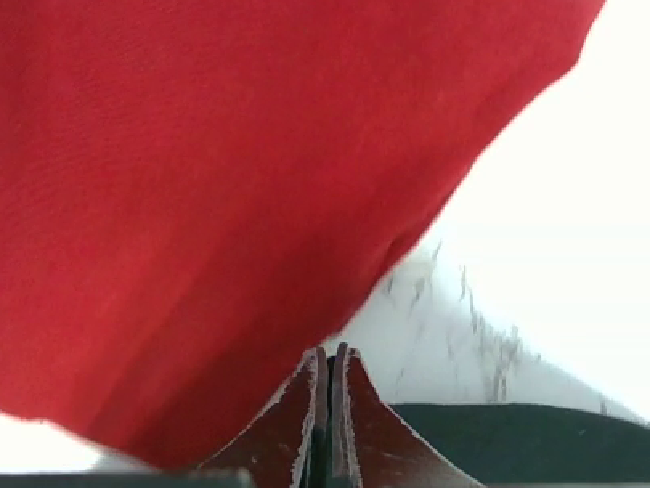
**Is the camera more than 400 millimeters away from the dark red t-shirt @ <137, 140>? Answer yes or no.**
No

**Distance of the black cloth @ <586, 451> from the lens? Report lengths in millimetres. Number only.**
276

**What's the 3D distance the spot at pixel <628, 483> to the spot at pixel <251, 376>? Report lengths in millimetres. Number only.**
181

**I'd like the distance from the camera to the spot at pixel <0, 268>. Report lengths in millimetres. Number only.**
186

